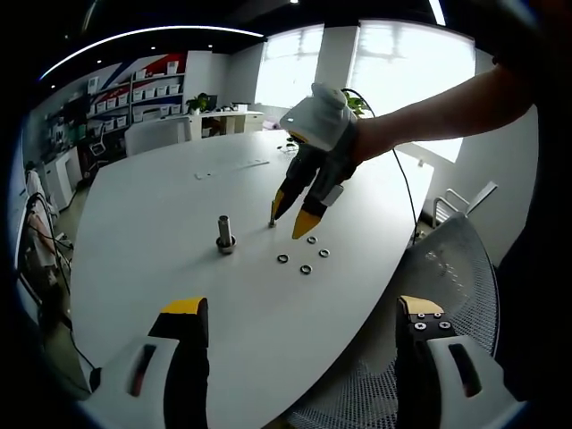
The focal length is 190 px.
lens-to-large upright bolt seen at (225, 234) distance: 29.6 centimetres
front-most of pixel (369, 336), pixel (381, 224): pixel (369, 336)
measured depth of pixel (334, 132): 19.0 centimetres
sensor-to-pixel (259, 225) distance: 39.1 centimetres
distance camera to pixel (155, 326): 6.3 centimetres
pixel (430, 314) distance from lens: 7.3 centimetres
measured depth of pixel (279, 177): 61.7 centimetres
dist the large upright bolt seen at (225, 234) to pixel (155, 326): 23.9 centimetres
